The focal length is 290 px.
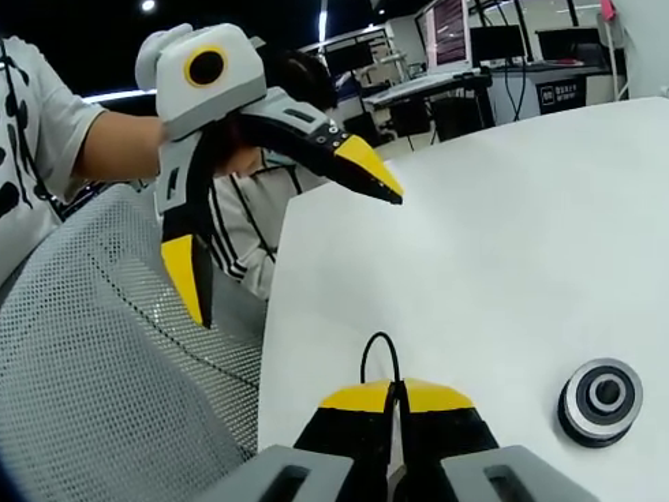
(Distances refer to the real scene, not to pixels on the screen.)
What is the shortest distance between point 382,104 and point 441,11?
36.3 cm

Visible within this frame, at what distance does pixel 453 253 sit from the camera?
22.8 centimetres

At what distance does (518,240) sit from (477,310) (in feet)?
0.272

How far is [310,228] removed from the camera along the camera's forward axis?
0.380 m

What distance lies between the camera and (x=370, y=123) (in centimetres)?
343.4

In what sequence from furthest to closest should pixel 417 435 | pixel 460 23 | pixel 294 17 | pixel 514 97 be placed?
1. pixel 294 17
2. pixel 514 97
3. pixel 460 23
4. pixel 417 435

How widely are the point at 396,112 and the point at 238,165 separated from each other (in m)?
3.384

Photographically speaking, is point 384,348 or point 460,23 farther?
point 460,23

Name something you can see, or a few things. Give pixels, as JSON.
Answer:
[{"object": "ring", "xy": [380, 353]}]

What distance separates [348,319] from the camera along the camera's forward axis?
21.6 centimetres

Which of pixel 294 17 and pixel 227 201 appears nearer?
pixel 227 201

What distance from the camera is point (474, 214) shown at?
262 millimetres

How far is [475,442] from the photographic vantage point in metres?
0.056

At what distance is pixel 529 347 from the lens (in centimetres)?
13.2

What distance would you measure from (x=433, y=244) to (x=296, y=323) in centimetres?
13.8

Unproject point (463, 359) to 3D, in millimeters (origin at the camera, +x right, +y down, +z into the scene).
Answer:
(72, 64, 147)

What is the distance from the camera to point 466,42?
47.0 centimetres

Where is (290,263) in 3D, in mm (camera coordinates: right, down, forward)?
(-50, 14, 323)
